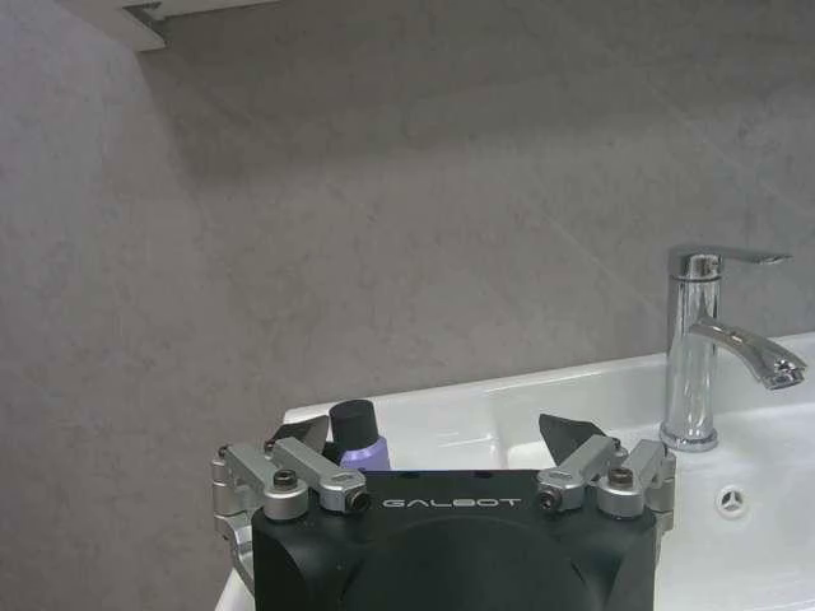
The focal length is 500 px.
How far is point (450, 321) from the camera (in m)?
0.525
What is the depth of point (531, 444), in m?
0.520
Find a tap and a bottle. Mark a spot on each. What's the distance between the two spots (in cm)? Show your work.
Tap: pixel (698, 350), depth ≈ 44.7 cm
Bottle: pixel (361, 435), depth ≈ 35.7 cm
Offset across the image ≈ 29.9 cm
Depth offset = 44.7 - 35.7 = 9.0 cm
Distance = √(offset across the image² + depth offset²) = √(29.9² + 9.0²) = 31.2 cm
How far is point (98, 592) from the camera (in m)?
0.582
